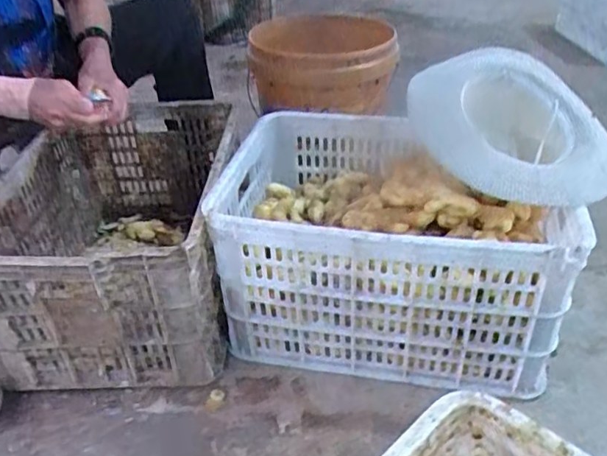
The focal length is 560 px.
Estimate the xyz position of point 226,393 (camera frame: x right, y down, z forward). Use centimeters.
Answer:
(-11.8, 25.5, 87.7)

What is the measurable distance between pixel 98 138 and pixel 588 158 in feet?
3.084

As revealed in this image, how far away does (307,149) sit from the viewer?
1092 mm

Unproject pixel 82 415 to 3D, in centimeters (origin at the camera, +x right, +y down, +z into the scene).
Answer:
(-32.7, 27.8, 84.9)

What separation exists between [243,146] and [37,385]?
491 millimetres

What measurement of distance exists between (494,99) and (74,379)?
0.805m

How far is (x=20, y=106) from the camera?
0.823 meters

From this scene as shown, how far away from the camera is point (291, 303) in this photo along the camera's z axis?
83.8 cm

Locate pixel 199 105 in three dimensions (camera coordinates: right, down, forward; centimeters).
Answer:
(-20.9, -24.5, 113.9)

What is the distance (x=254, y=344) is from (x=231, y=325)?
49mm

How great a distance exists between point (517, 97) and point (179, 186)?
27.96 inches

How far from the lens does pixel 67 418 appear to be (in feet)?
2.772

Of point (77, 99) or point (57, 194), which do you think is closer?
point (77, 99)

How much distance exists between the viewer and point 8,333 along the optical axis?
817 mm

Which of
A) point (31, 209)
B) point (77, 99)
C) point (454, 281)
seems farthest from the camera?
point (31, 209)

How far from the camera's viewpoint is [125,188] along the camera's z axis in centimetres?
124.8

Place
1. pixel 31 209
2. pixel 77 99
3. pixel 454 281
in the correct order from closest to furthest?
pixel 454 281
pixel 77 99
pixel 31 209

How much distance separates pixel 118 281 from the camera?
755 millimetres

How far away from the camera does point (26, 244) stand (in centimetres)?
95.7

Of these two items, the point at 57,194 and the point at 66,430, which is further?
the point at 57,194

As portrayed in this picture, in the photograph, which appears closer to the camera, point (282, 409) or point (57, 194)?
point (282, 409)

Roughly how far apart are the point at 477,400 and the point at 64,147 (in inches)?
33.82

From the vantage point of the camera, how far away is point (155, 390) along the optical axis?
87.1cm
